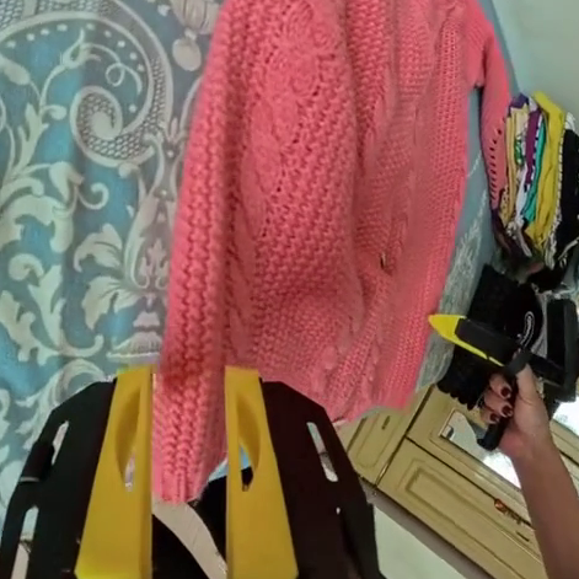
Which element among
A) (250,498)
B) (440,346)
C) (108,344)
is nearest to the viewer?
(250,498)

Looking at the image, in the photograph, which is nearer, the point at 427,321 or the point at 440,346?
the point at 427,321

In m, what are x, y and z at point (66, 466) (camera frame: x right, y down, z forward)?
(-0.053, 0.041, 0.063)

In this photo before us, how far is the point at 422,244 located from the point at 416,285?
0.052 m

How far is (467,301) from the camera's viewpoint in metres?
0.823

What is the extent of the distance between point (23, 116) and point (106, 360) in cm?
12.6

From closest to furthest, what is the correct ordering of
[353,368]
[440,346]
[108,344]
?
[108,344] → [353,368] → [440,346]

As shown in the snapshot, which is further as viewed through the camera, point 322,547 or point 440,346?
point 440,346

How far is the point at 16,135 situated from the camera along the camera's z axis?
0.106 meters

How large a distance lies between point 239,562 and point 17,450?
0.493 feet

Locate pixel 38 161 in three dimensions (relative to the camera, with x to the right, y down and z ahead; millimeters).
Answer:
(-96, -60, 116)

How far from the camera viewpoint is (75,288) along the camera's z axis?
14.0 cm

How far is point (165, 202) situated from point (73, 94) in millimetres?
70

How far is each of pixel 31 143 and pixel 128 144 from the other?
0.045 meters

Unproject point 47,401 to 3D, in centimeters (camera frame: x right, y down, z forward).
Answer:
(-11.9, 5.1, 13.6)

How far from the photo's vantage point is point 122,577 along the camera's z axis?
44 millimetres

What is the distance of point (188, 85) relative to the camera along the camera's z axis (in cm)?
16.5

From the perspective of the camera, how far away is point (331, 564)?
5.7 cm

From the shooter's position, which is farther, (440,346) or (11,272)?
(440,346)

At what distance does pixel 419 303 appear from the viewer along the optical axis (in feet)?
1.465

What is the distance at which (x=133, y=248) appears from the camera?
0.162m

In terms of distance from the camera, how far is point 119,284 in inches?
6.28

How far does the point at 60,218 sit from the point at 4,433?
11.0 centimetres
